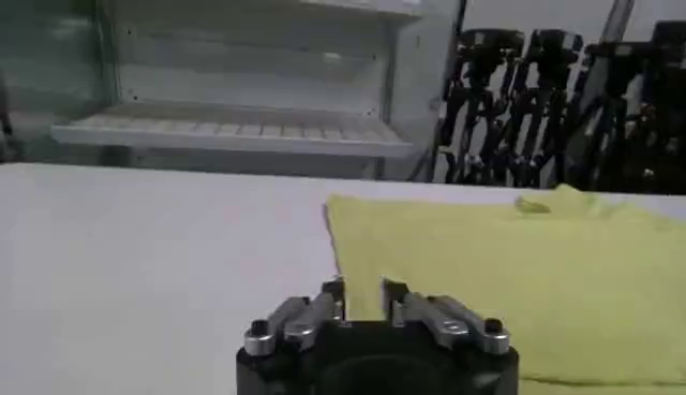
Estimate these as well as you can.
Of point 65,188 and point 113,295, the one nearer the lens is point 113,295.
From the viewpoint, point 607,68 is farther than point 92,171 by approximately 783 mm.
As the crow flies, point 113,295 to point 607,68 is 1572 mm.
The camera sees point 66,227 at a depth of 335 mm.
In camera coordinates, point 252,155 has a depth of 1294 mm.
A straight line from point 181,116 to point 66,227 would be 827 mm long.
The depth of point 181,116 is 1077 mm.
